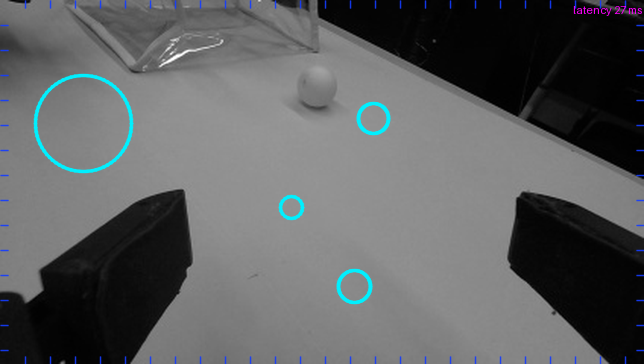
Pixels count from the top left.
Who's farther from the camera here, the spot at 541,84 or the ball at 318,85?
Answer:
The spot at 541,84
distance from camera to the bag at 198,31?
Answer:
~44 centimeters
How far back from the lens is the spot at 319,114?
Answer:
~33 centimeters
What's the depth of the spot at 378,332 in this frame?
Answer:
~17 centimeters
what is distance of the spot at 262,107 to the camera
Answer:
~32 centimeters
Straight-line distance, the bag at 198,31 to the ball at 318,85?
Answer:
~23 centimeters
